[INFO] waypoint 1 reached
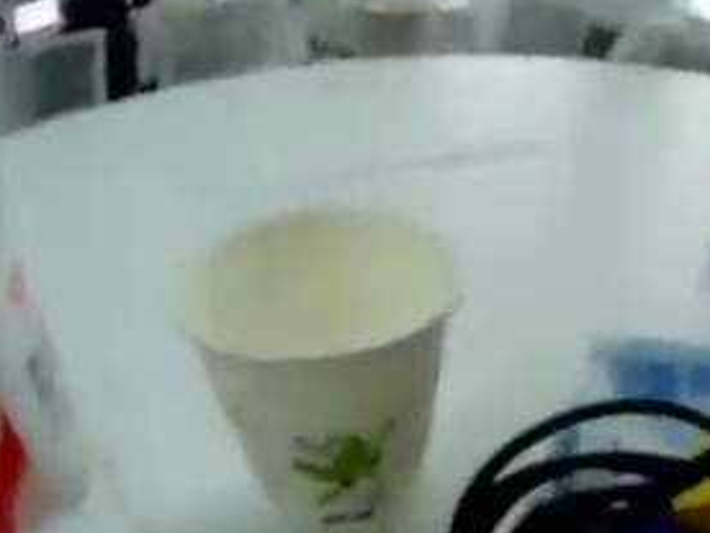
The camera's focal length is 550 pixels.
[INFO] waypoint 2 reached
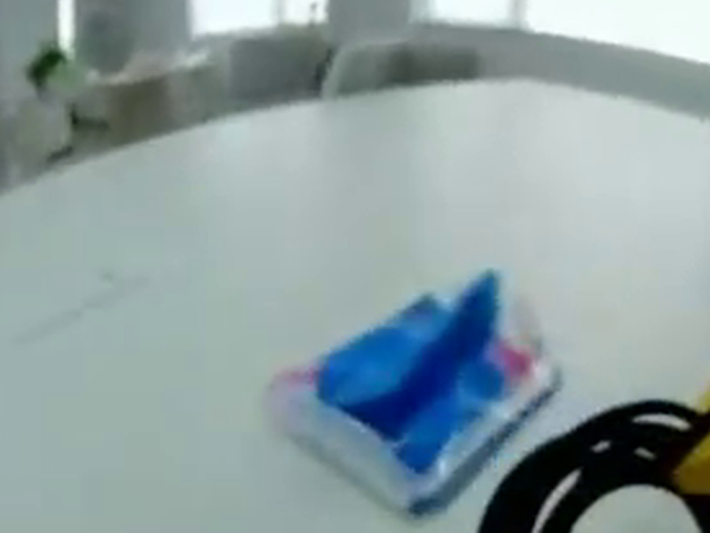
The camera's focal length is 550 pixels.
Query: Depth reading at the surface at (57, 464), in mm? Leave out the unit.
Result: 244
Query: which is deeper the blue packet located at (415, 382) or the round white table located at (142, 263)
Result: round white table
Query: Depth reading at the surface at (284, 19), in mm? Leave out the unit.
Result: 3304
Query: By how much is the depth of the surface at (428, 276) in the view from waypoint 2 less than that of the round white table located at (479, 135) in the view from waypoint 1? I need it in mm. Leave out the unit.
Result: 110
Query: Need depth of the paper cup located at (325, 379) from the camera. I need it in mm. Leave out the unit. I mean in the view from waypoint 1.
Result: 108
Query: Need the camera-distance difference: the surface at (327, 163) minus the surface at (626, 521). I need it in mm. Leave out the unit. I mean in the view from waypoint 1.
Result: 312
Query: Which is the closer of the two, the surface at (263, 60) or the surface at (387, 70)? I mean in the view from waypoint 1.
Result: surface at (387, 70)
